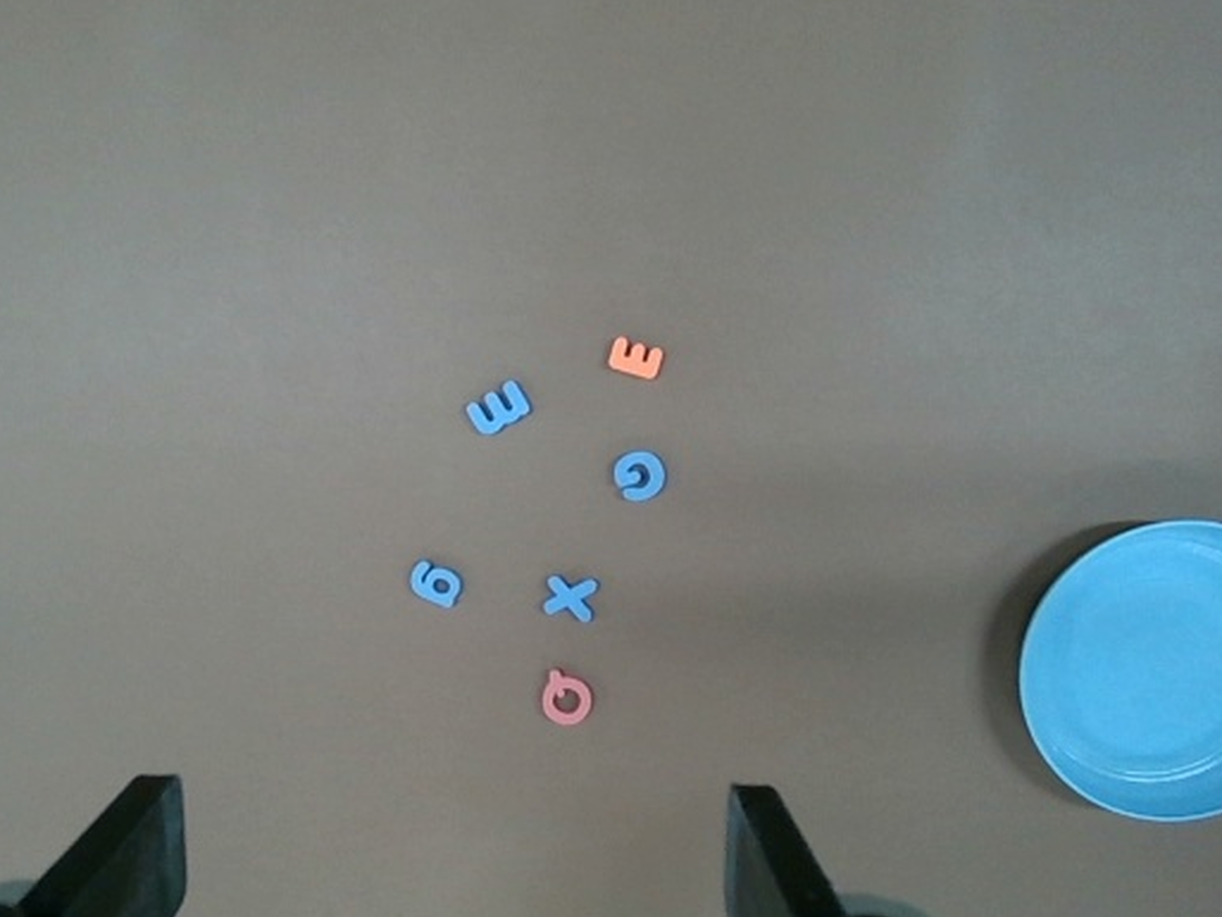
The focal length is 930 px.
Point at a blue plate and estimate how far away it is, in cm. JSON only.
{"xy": [1144, 658], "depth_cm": 60.4}
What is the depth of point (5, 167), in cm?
60.3
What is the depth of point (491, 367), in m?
0.605
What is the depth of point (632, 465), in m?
0.605
